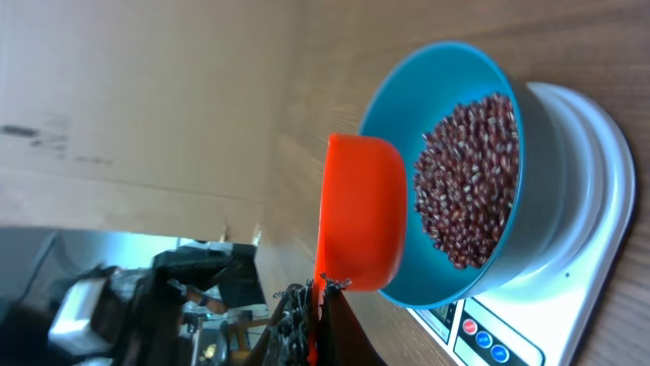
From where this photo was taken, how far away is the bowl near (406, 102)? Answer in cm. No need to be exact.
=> 26cm
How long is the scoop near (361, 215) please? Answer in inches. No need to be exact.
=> 2in
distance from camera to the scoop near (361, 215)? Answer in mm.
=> 114mm
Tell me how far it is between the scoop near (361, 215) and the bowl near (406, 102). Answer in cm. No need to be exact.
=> 18cm
